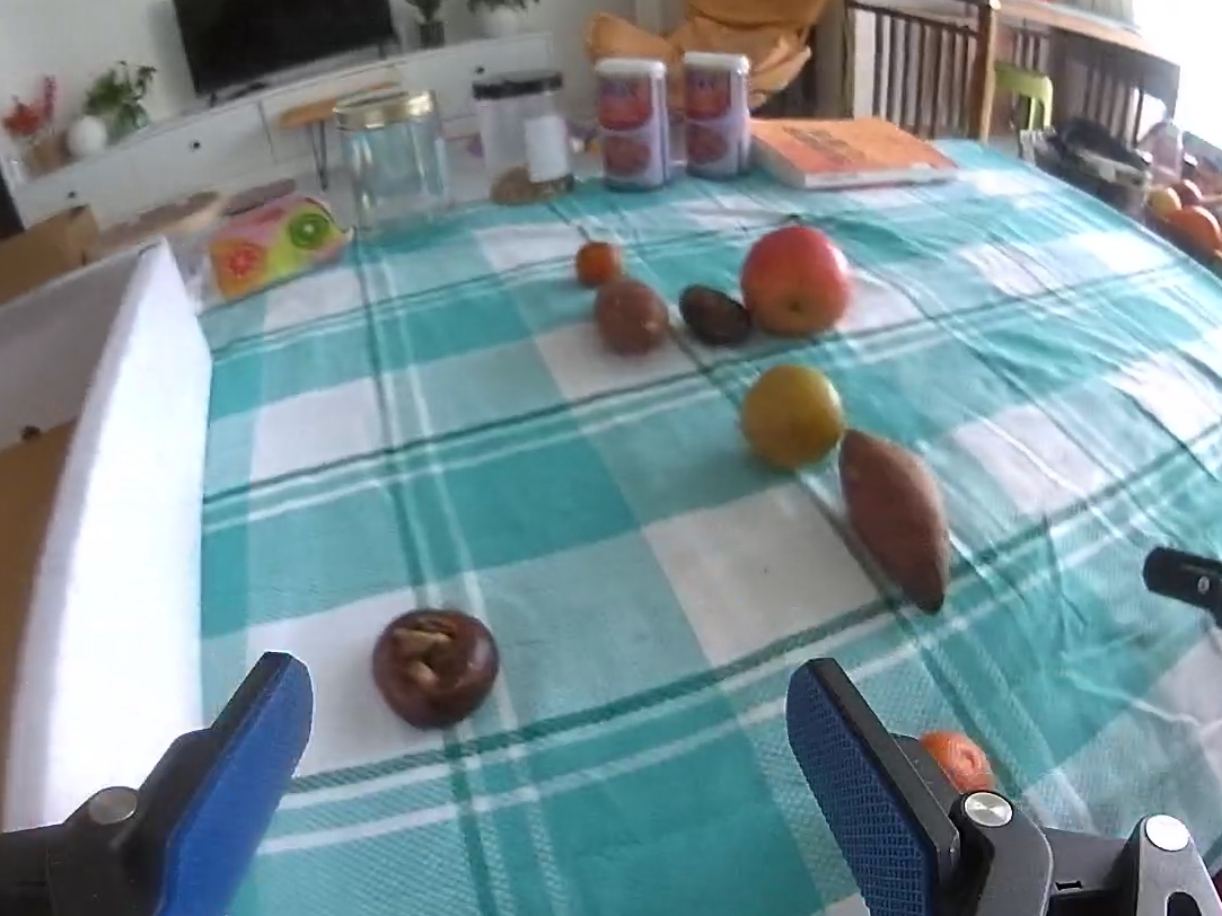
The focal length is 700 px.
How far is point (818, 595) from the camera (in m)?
0.262
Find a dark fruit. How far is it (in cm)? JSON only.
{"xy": [437, 668], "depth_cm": 23.2}
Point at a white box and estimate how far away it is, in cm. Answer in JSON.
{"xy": [123, 448], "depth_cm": 25.0}
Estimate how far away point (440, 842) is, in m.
0.206
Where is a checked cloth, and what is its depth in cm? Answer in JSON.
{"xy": [553, 856], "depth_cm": 20.0}
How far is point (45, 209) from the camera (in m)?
2.222
